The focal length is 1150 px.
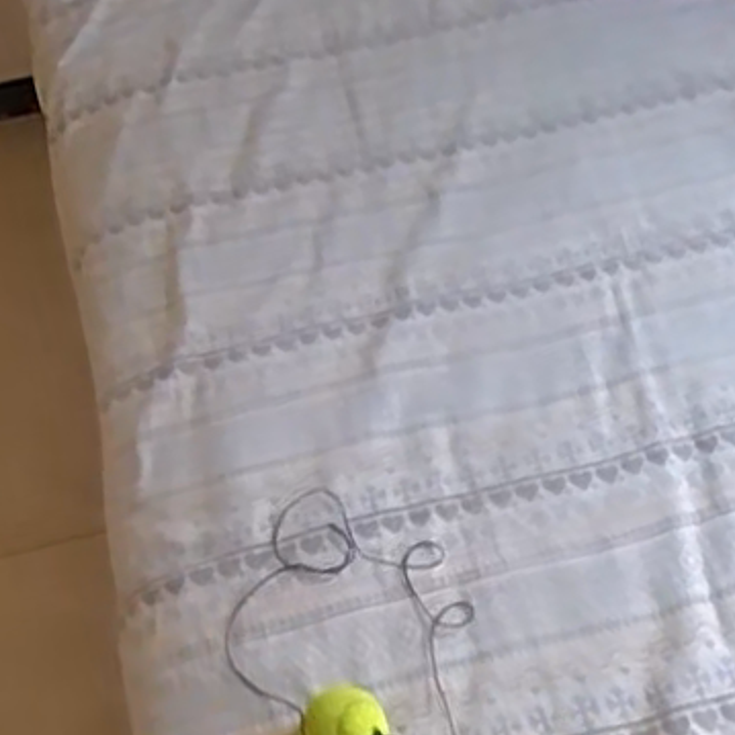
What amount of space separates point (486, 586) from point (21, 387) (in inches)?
42.50

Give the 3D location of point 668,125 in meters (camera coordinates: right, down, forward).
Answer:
(0.340, -0.275, 1.303)

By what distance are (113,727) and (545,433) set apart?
2.274 feet

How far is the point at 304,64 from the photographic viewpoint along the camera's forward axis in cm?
139.2

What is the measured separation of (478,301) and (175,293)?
1.007ft

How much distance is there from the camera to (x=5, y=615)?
4.728 feet

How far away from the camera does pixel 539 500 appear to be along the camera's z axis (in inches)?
39.72

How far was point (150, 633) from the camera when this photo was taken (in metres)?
0.97

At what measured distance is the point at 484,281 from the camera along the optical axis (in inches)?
45.79

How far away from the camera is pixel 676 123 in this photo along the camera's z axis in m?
1.30

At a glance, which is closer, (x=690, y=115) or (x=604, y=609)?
(x=604, y=609)

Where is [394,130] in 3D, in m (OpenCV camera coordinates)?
(0.030, -0.274, 1.312)

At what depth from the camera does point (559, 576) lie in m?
0.96

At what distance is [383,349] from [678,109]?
47.8 centimetres

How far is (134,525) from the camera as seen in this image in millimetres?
1028

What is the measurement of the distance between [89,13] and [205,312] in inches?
21.29

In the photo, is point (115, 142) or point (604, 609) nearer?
point (604, 609)

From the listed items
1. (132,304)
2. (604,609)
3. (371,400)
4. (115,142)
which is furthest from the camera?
(115,142)

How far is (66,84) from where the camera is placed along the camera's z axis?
4.621ft

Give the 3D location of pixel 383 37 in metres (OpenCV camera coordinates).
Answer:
(0.020, -0.410, 1.406)

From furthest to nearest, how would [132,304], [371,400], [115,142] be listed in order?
[115,142] > [132,304] > [371,400]

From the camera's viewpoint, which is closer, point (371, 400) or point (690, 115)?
point (371, 400)

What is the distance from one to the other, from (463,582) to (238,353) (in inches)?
12.47
